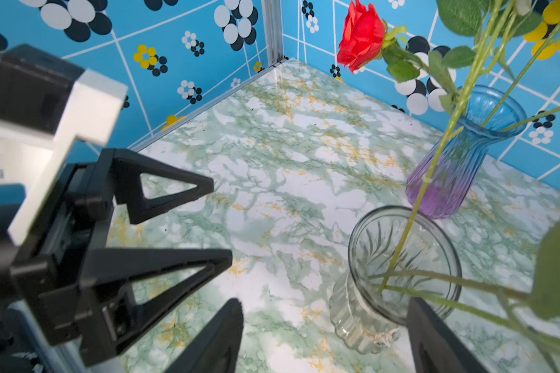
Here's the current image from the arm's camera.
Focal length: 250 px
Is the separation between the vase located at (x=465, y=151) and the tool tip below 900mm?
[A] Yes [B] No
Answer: A
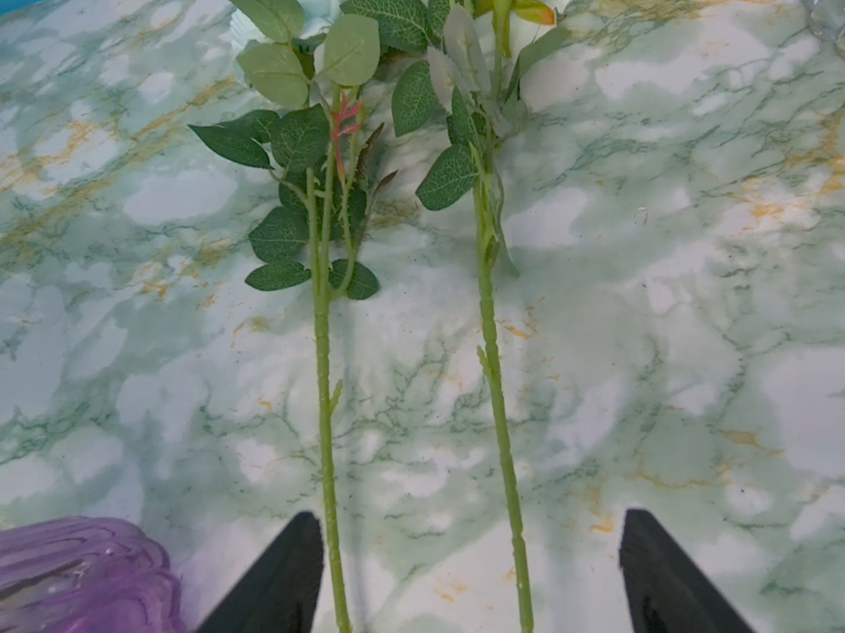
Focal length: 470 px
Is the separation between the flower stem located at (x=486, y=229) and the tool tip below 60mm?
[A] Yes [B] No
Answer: B
